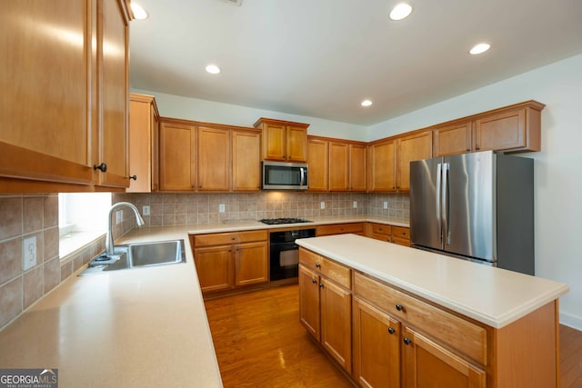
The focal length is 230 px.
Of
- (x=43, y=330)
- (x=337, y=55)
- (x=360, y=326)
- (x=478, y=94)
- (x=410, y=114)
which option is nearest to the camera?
(x=43, y=330)

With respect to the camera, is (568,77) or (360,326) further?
(568,77)

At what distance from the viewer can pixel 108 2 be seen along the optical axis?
91 centimetres

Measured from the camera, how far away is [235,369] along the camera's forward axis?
178 cm

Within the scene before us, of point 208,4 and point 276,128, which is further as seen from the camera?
point 276,128

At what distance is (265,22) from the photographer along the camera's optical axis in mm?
1801

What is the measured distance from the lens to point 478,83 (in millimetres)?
2791

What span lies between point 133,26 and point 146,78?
969mm

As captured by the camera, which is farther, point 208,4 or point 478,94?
point 478,94

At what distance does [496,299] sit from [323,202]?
3315 millimetres

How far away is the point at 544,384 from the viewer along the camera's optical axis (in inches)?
40.4

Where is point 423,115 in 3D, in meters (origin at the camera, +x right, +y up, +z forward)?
(2.07, 1.22, 3.66)

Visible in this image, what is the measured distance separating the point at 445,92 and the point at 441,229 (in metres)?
1.81

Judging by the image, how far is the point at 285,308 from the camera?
2682mm

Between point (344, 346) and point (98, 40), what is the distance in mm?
2003

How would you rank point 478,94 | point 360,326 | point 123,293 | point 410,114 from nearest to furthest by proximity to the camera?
point 123,293
point 360,326
point 478,94
point 410,114

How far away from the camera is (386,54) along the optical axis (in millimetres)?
2223

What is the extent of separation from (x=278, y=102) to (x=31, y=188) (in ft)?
10.6

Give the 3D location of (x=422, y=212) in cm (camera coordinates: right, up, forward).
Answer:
(159, -22, 282)

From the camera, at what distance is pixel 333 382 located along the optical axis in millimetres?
1645

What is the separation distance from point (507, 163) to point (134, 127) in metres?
3.64

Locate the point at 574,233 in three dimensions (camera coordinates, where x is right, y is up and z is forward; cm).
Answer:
(277, -39, 229)

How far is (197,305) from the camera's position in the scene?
0.95m
